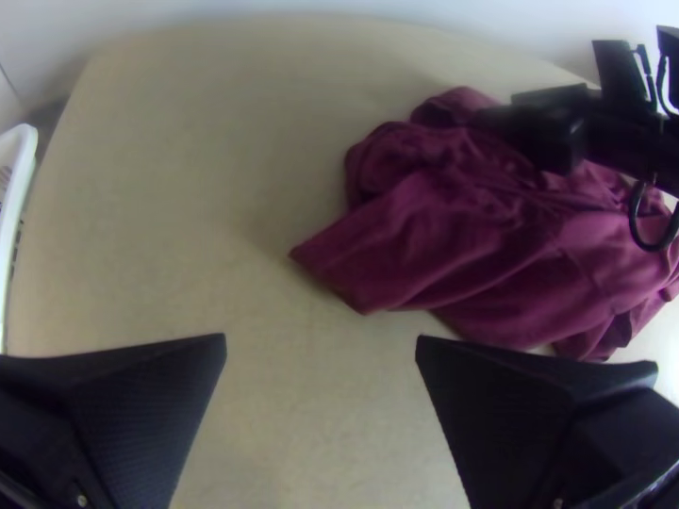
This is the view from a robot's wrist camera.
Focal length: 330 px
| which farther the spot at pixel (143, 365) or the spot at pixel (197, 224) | the spot at pixel (197, 224) |
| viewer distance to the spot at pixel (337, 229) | 218 millimetres |
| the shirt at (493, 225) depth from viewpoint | 232 millimetres |
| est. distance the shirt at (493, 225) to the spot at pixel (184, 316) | 241 millimetres |
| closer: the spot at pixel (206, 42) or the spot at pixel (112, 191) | the spot at pixel (112, 191) |
